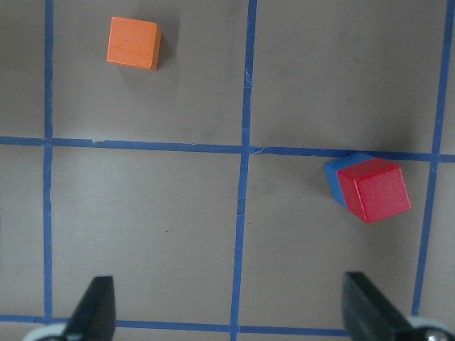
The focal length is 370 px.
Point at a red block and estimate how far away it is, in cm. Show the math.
Location: (372, 185)
Opposite edges: (345, 199), (404, 180)
Apparent size = √((404 − 345)² + (199 − 180)²) = 62 px
True size ≈ 6.2 cm
Depth = focal length × true size / apparent size = 370 × 6.2 / 62 = 37.0 cm
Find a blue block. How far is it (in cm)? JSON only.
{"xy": [337, 165], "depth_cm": 44.5}
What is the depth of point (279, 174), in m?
0.47
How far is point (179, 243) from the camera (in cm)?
48.2
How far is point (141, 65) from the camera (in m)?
0.41
